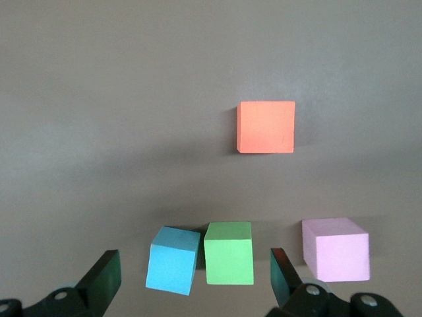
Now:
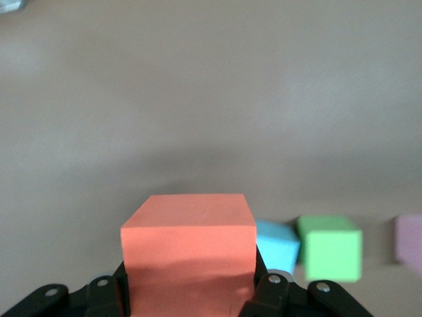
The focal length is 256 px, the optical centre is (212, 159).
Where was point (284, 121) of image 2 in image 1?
[190, 132]
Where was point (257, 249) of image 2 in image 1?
on the gripper
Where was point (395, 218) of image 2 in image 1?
[300, 222]
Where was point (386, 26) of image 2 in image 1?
[281, 37]
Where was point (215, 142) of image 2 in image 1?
[126, 154]
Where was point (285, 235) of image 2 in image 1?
[188, 243]
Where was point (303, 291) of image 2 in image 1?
on the gripper
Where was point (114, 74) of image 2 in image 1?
[25, 88]
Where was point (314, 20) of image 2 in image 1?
[214, 32]
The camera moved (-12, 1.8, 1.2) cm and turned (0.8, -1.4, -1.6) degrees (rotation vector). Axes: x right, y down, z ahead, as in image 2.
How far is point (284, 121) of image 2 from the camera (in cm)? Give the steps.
Match in image 1: (190, 132)
Lens distortion: small
With the camera's turn undone = (190, 132) rotated by (-0.8, 1.4, 1.6) degrees = (197, 135)
Shift in x = 197 - 284 = -87 px
Pixels from centre = 197 - 212 = -15 px
Depth = (focal length × move right - pixels from centre × move ahead) / shift = (256 × (-12) - (-15) × 1.2) / (-87) = (-3072 - (-18)) / (-87) = -3054 / (-87) = 35.1 cm
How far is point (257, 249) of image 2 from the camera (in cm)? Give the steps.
Match in image 1: it moves with the camera, so can't triangulate
Estimated depth ≈ 14.3 cm
